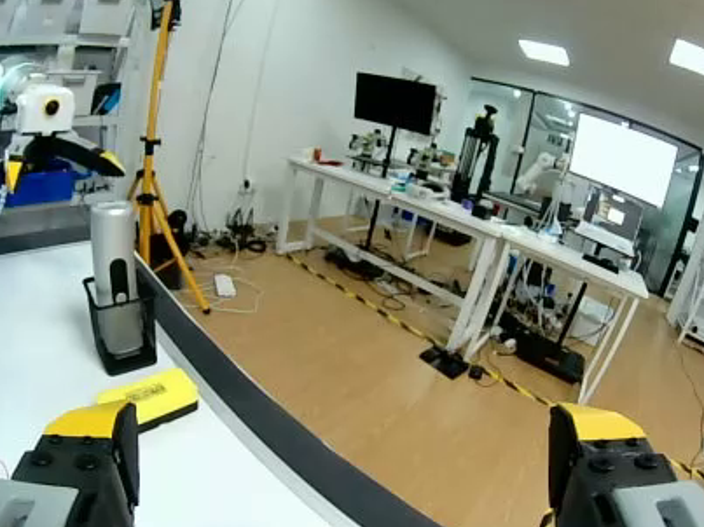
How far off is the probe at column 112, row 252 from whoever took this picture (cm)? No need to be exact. 34cm
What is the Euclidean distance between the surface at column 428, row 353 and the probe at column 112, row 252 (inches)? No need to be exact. 71in
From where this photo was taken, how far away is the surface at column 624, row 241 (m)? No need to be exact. 1.61m
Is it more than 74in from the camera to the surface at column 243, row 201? Yes
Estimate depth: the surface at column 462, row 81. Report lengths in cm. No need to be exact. 511cm
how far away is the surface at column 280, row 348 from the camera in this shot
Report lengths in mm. 1763mm
